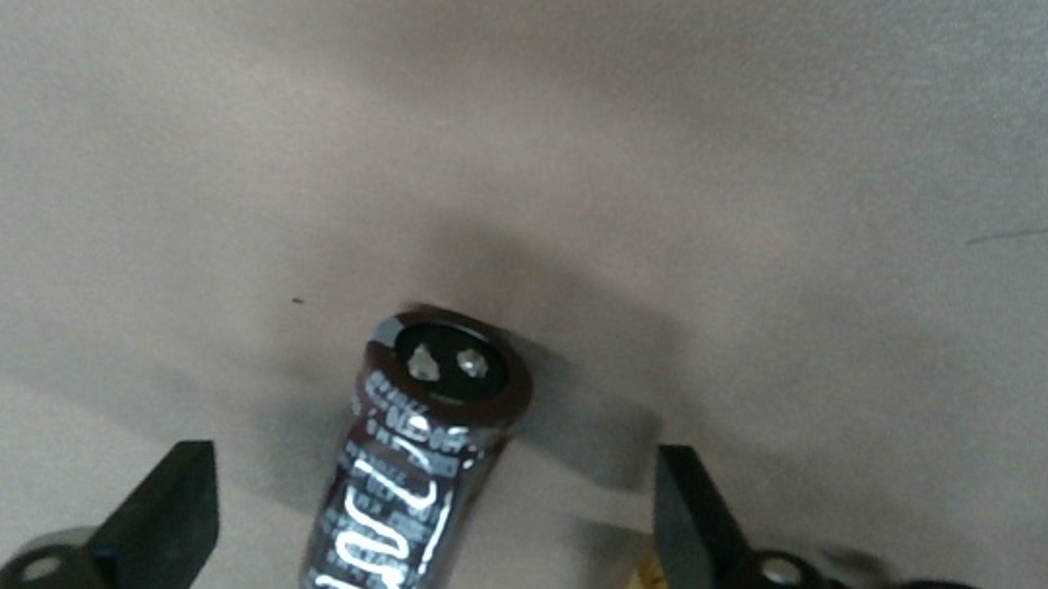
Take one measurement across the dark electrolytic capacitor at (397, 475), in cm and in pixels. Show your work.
Actual size ≈ 2.4 cm
Opposite edges: (340, 450), (467, 507)
Size in the image = √((467 - 340)² + (507 - 450)²) = 139 px
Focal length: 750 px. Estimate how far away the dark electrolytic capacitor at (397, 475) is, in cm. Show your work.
Depth = focal length × actual size / size in the image = 750 × 2.4 / 139 = 12.9 cm
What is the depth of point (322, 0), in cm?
12.4
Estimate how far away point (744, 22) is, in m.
0.117
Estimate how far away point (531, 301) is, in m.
0.141
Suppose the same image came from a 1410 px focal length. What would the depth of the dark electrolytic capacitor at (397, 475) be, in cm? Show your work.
Depth = focal length × actual size / size in the image = 1410 × 2.4 / 139 = 24.3 cm
